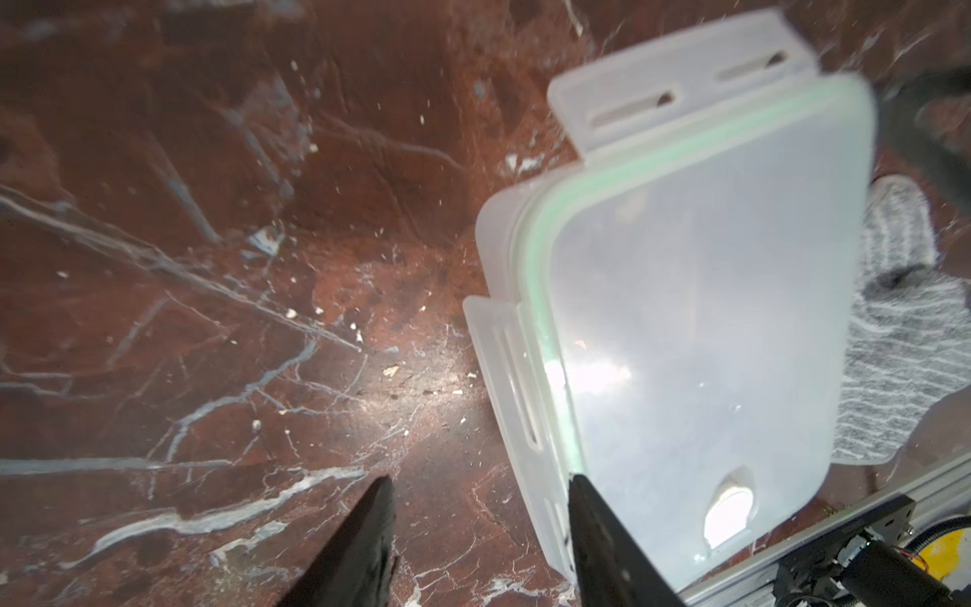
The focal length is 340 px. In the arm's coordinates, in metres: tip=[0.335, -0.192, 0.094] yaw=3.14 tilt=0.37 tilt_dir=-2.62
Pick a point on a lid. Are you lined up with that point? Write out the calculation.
Lid: pixel (686, 251)
Going straight down, the gripper lands at: (429, 360)
Offset right in the image ~ 0.071 m
Offset up in the image ~ 0.058 m
Image right, in the arm's axes = (cos(yaw), sin(yaw)) = (cos(3.14), sin(3.14)) = (-1.000, 0.002)
Image up, in the arm's axes = (-sin(yaw), cos(yaw)) = (-0.002, -1.000)
Move = offset right * image right + offset up * image up = 0.071 * (-1.000, 0.002) + 0.058 * (-0.002, -1.000) = (-0.071, -0.058) m
New position = tip + move = (0.335, -0.192) + (-0.071, -0.058) = (0.264, -0.250) m
Distance to move = sqrt((-0.071)**2 + (-0.058)**2) = 0.092 m
Lined up (within 0.02 m)? 0.092 >= 0.02, so no
